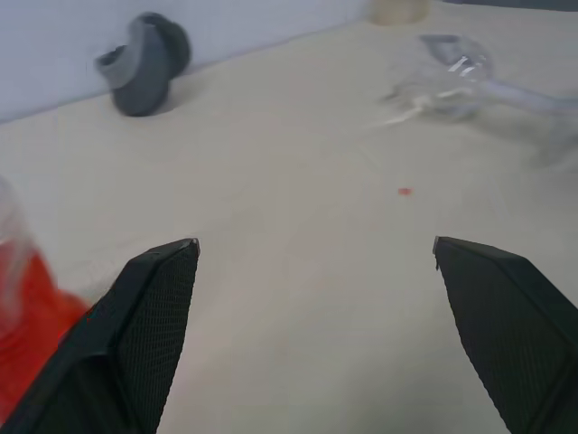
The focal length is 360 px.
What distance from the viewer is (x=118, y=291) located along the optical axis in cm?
6.7

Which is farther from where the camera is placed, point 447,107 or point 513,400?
point 447,107

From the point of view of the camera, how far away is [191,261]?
9.6 cm

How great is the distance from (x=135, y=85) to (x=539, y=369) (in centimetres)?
46.8

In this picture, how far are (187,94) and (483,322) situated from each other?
470 mm

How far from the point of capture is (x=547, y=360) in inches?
2.39

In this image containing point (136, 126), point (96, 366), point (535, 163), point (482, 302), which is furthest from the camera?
point (136, 126)

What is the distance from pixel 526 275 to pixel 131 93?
0.46 m

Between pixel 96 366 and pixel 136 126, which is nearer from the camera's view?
pixel 96 366

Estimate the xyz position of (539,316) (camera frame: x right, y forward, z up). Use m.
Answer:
(0.045, 0.063, -0.017)

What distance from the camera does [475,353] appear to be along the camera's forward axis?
0.266 ft

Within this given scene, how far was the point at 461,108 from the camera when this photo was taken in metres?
0.35

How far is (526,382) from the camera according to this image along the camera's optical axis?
0.215 feet

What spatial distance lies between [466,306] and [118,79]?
46.1 cm

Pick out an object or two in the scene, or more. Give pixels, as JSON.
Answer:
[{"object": "wine glass", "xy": [452, 78]}]

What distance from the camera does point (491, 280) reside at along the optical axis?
76 millimetres

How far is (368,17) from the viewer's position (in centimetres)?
72.3

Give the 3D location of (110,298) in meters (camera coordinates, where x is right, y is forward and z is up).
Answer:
(-0.033, 0.065, -0.015)
